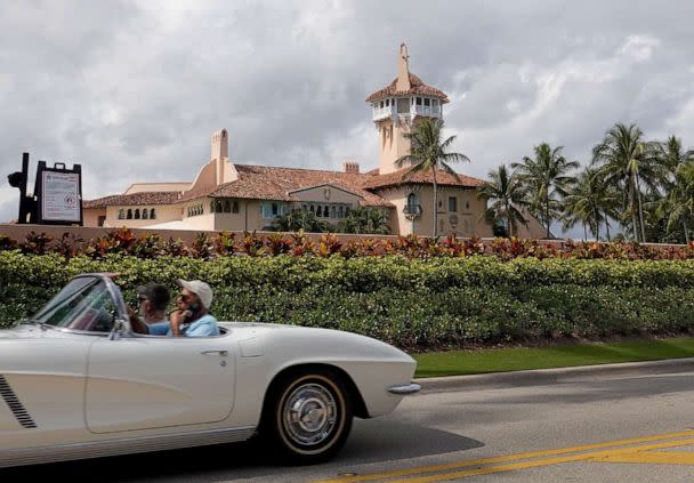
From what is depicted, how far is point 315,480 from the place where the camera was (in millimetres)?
5551

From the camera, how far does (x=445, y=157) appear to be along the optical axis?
231 ft

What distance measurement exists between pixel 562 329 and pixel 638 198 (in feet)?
181

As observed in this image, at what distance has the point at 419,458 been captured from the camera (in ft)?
20.7

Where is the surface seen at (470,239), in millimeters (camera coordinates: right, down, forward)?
(3120, -58, 19844)

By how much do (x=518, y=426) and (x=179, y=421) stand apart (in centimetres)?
368

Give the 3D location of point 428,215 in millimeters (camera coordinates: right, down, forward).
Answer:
(7512, -2416, 72500)

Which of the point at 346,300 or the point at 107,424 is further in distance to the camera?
the point at 346,300

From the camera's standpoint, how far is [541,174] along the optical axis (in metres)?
75.9

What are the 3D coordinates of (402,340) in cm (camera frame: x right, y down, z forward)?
(97, 173, 1374)

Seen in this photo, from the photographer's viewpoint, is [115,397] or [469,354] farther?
[469,354]

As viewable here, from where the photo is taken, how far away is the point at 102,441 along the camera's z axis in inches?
203

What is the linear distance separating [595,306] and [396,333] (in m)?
5.64

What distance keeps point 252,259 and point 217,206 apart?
5083cm

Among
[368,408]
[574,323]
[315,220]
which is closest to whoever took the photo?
[368,408]

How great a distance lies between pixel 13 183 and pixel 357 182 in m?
60.5

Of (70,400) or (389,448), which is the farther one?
(389,448)

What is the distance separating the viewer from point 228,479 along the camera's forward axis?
220 inches

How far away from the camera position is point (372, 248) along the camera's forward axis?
17.3m

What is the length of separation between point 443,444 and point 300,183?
6471 cm

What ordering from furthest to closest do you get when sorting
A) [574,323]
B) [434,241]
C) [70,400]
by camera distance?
[434,241] → [574,323] → [70,400]

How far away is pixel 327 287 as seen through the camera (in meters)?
14.7

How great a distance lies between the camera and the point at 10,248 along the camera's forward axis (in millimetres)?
13672
